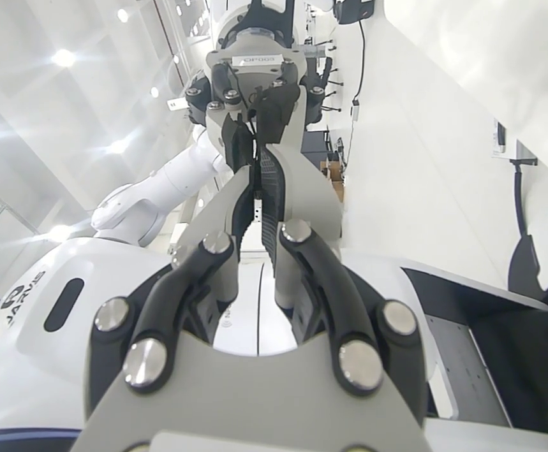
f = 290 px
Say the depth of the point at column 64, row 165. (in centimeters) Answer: approx. 447.6 cm
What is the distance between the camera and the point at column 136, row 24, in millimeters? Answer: approx. 5134 mm
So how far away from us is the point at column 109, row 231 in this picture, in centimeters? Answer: approx. 52.3 cm
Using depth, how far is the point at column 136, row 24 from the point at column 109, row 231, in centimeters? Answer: approx. 685.8 cm
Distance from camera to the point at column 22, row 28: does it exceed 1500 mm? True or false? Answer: true
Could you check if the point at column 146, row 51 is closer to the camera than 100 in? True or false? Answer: false
